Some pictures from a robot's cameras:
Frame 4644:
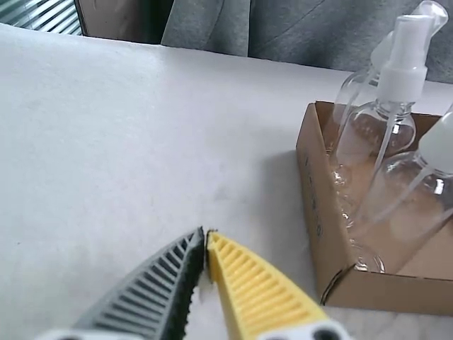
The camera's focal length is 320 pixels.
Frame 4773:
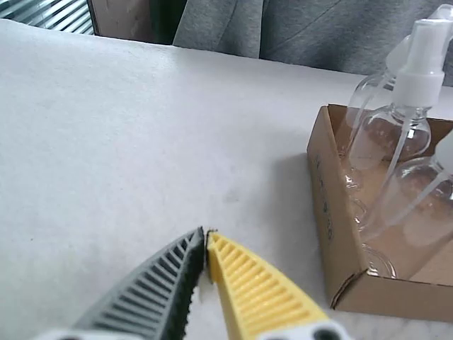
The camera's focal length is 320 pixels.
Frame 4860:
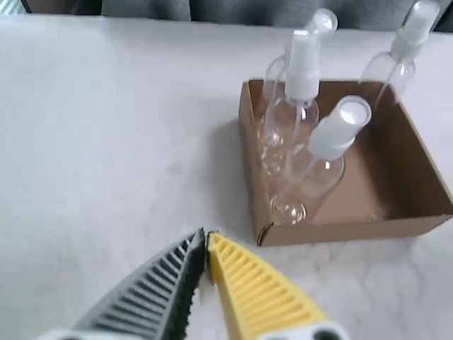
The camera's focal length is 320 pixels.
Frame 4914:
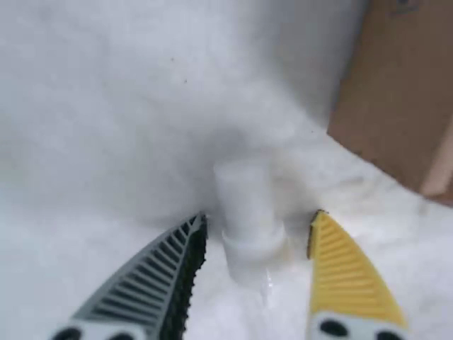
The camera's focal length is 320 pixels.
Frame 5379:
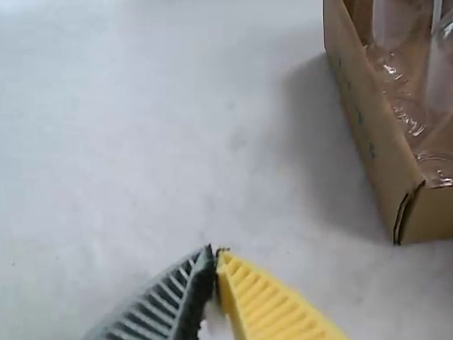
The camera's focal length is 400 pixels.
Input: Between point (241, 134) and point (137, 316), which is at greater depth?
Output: Point (241, 134)
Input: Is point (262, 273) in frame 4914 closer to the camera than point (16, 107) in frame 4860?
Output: Yes
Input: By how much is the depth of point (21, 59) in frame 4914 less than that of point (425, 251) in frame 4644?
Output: 5.3in
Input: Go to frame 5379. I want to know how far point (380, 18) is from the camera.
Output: 7.7in
